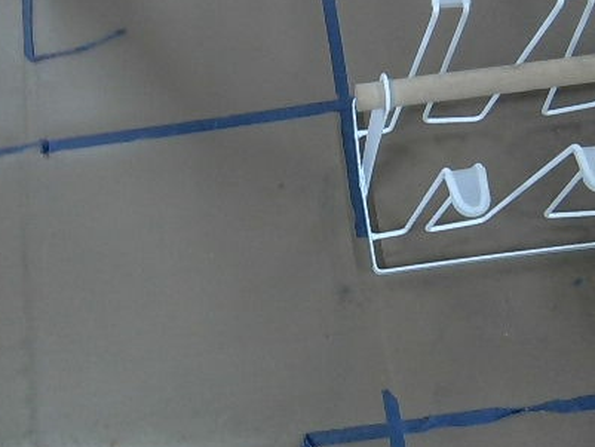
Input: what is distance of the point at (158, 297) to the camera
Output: Close to 50.4 cm.
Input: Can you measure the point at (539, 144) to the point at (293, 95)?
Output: Estimated: 18.8 cm.
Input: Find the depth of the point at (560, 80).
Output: The camera is 34.2 cm from the point at (560, 80).
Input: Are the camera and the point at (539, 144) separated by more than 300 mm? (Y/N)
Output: Y.
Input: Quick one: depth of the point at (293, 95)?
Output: The point at (293, 95) sits about 53.2 cm away.
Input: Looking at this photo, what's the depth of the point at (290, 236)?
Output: I'd estimate 50.9 cm.
